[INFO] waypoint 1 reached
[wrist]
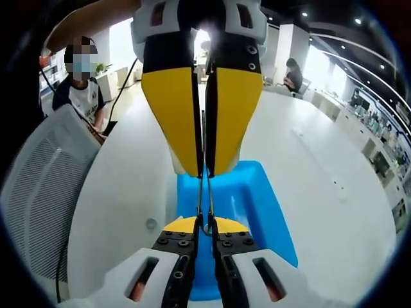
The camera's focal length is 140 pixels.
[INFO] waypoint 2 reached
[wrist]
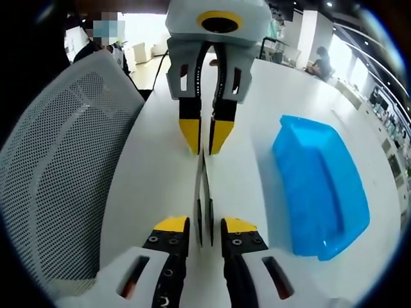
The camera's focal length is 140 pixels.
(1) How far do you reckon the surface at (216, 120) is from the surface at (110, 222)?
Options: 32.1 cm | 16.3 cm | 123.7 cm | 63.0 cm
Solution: 16.3 cm
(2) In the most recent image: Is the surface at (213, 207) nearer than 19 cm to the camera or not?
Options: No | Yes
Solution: Yes
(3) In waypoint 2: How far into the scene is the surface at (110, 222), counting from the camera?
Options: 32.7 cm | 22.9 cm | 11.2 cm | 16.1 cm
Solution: 11.2 cm
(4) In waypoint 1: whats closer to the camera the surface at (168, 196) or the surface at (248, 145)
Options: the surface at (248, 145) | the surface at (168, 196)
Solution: the surface at (168, 196)
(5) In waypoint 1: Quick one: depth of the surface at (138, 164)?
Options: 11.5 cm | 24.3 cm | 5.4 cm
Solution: 24.3 cm
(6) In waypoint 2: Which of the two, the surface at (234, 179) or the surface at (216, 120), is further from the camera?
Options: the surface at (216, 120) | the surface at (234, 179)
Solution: the surface at (234, 179)
